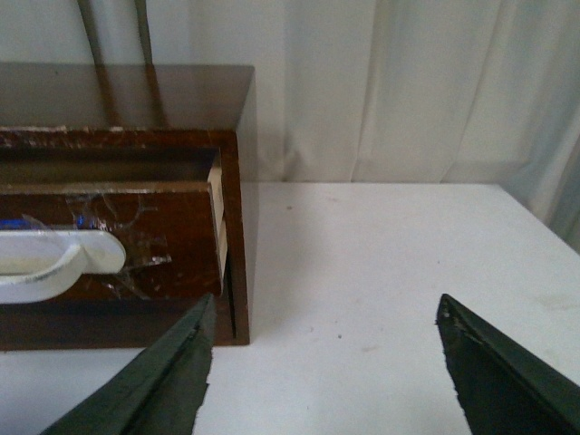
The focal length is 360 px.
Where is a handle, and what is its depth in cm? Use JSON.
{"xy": [82, 251], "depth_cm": 20.2}
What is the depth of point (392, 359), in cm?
34.1
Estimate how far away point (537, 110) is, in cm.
56.6
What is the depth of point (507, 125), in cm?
58.3
